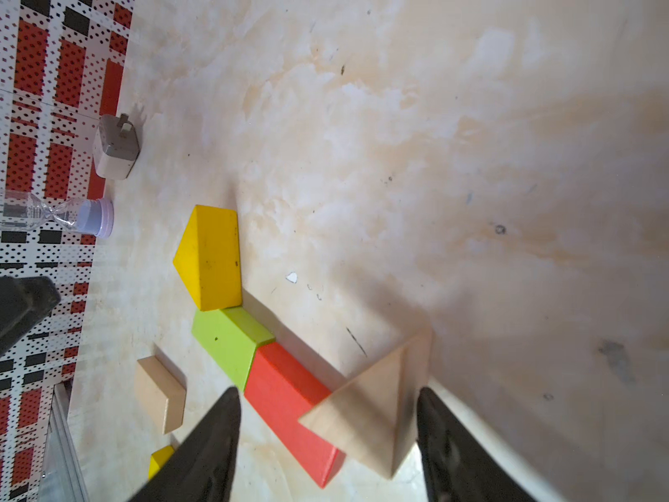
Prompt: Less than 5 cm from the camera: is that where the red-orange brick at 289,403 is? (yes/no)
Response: No

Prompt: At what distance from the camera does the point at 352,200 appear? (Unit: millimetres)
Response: Maybe 134 mm.

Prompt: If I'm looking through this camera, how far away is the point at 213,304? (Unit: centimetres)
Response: It's roughly 16.1 cm from the lens.

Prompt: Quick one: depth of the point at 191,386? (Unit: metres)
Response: It's about 0.212 m away.

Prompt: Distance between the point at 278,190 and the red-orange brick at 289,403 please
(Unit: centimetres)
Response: The distance is about 10.5 cm.

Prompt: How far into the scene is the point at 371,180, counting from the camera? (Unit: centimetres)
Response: The camera is 12.8 cm from the point at 371,180.

